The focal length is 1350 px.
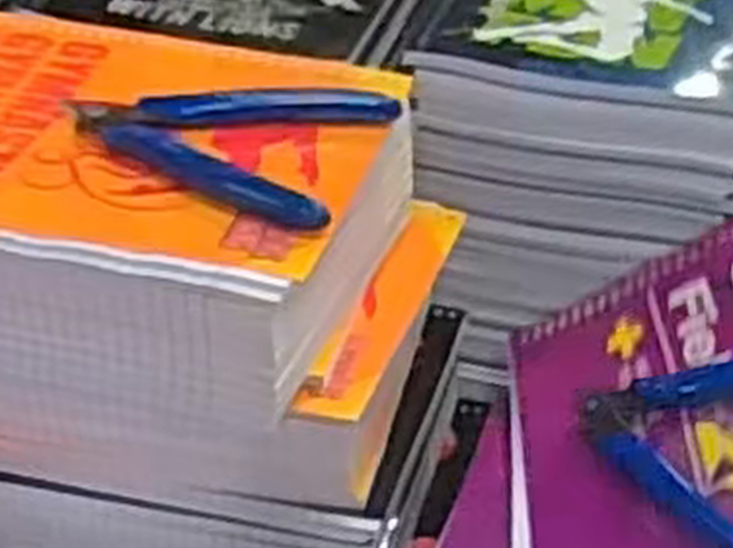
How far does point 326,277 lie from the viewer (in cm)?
45.8

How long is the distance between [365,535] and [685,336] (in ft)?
0.477

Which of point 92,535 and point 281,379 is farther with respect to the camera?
point 92,535

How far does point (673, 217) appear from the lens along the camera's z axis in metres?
0.571

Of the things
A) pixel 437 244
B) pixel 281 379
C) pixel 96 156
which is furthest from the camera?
pixel 437 244

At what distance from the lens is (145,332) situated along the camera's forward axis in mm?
451

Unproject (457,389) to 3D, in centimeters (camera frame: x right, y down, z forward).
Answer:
(4.3, 5.4, 63.6)

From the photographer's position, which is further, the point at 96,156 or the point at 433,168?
the point at 433,168

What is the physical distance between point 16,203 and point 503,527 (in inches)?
8.17

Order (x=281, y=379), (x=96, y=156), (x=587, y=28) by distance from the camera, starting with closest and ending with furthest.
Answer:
(x=281, y=379) < (x=96, y=156) < (x=587, y=28)

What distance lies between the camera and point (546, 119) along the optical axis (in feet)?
1.887

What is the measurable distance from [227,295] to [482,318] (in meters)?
0.202

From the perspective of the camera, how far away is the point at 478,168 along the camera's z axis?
1.927 feet

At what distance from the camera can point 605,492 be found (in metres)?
0.496

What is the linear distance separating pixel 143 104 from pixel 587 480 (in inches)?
8.51

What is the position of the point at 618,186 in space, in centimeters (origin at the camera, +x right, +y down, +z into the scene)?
(10.9, -3.8, 57.6)

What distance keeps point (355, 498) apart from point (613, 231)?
0.568 ft

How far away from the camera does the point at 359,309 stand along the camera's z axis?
0.509m

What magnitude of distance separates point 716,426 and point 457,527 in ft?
0.345

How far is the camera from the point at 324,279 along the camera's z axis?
457 millimetres

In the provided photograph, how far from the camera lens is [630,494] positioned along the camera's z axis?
1.608 ft

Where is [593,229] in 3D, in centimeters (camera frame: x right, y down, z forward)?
(9.9, -2.0, 58.5)

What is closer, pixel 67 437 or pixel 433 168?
pixel 67 437
